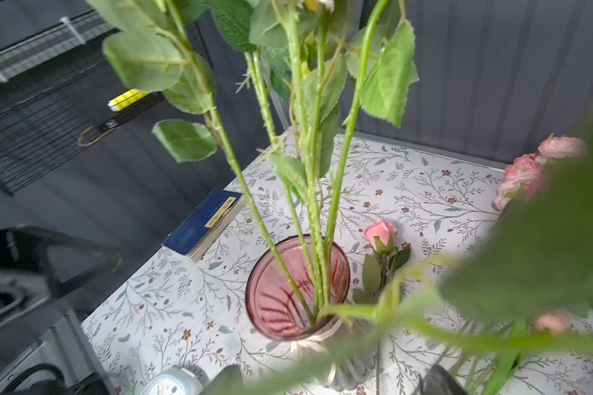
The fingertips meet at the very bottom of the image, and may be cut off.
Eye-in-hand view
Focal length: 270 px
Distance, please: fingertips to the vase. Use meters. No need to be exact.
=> 0.17
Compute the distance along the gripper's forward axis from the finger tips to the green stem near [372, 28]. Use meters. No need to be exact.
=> 0.10
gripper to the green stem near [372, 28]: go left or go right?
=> right
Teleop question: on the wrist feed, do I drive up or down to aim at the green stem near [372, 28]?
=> up
